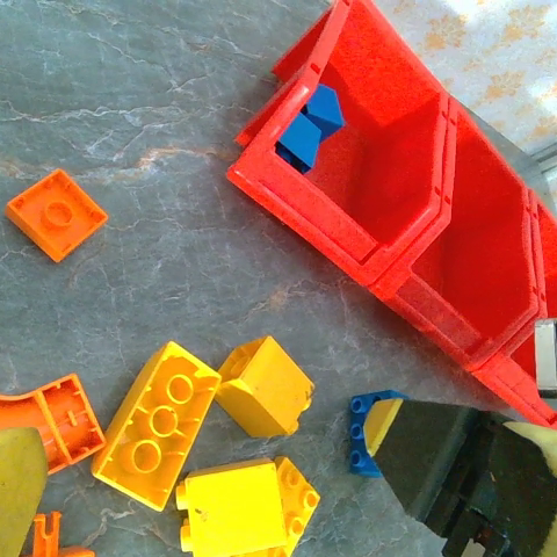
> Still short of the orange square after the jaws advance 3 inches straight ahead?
yep
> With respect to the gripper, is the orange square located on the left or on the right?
I'm going with left.
